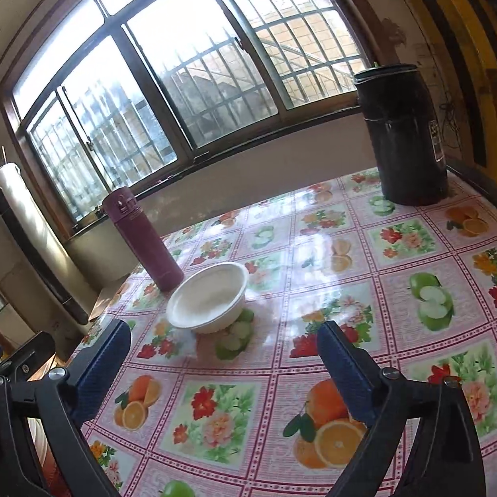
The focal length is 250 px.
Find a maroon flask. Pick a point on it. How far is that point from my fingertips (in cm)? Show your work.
Where the fingertips would meet: at (223, 321), depth ≈ 12.9 cm
Maroon flask: at (121, 206), depth ≈ 40.7 cm
Forward = object depth - fingertip depth = 40.7 - 12.9 = 27.8 cm
Right of the fingertips ≈ -18.0 cm
Down from the fingertips ≈ -12.1 cm
Total distance = √(forward² + right² + down²) = √(27.8² + (-18.0)² + (-12.1)²) = 35.3 cm
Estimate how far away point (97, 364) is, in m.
0.078
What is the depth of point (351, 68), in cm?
94.1
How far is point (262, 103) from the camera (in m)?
1.211
